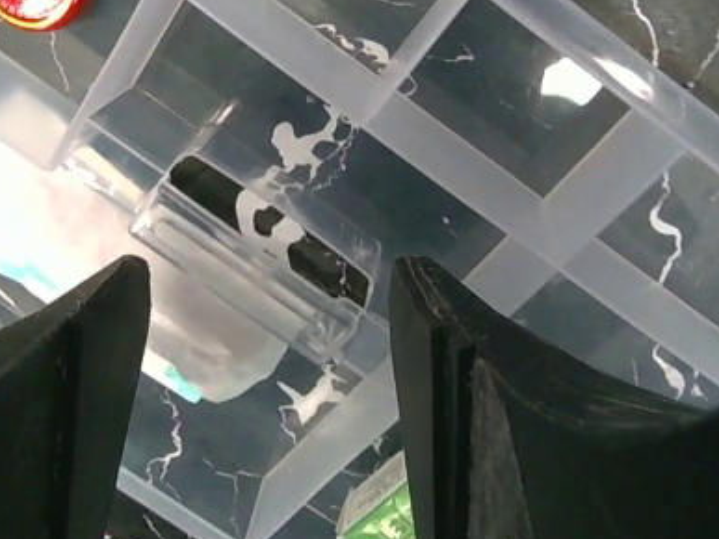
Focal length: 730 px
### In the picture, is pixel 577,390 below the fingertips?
yes

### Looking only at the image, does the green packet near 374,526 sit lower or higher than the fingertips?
lower

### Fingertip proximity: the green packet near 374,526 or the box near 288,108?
box

